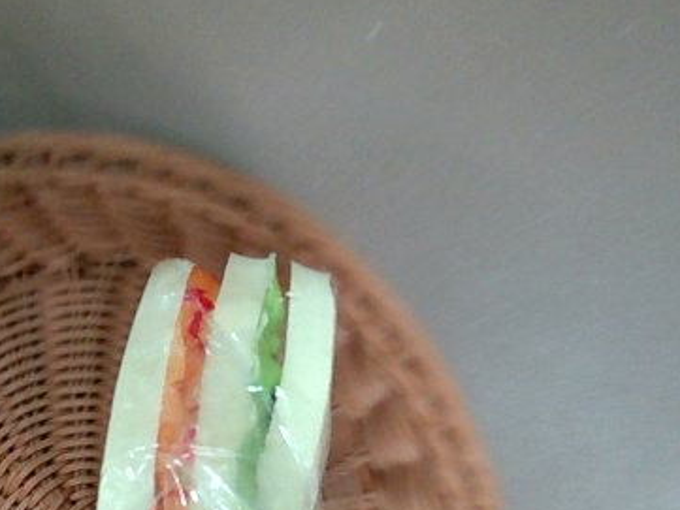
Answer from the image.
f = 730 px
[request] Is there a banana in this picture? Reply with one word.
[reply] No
[request] What's the distance from my viewpoint to pixel (89, 324)? A rough figure will do. Reply in plain English.
[reply] About 26 centimetres from the camera.
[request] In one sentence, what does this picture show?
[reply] It shows a triple-layered sandwich with orange-red and green fillings, wrapped in clear film and resting in a brown wicker basket.
[request] Is pixel (532, 219) nearer to the camera than pixel (259, 339), or the other way round? Reply in plain English.
[reply] It looks like pixel (259, 339) is nearer.
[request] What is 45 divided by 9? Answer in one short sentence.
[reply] 45 divided by 9 is 5.
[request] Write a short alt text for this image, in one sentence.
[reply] A plastic-wrapped sandwich sits in a round brown woven basket on a grey surface.
[request] Which is more close to camera, the sandwich at (215, 497) or pixel (138, 100)? Reply in plain English.
[reply] Going with the sandwich at (215, 497).
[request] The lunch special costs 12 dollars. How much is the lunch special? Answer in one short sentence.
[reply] The lunch special costs 12 dollars.
